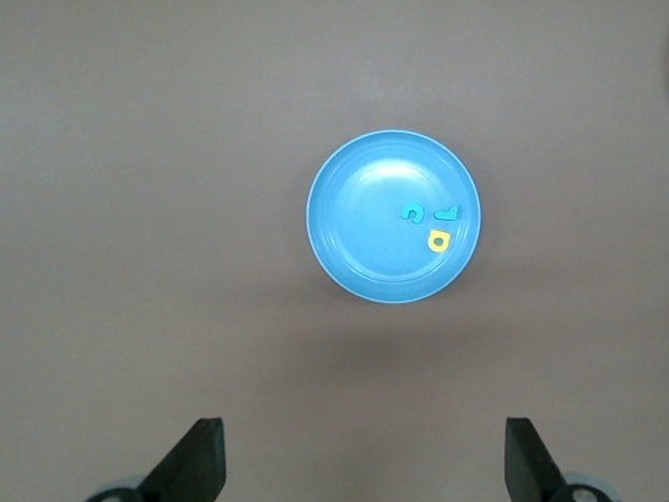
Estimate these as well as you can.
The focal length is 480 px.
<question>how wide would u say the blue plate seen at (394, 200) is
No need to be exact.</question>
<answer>20 centimetres</answer>
